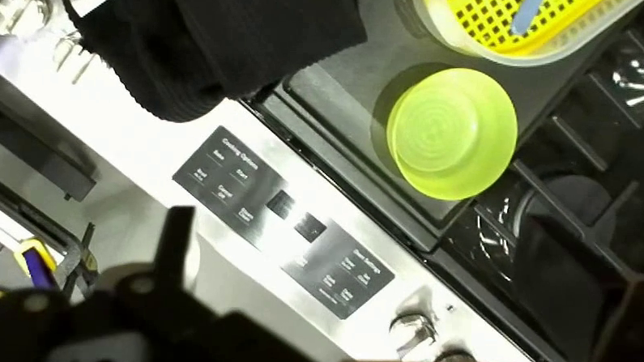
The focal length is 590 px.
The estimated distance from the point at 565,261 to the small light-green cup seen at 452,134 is 0.461m.
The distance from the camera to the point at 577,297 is 0.141m.
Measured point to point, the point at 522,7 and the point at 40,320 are 0.559m apart.
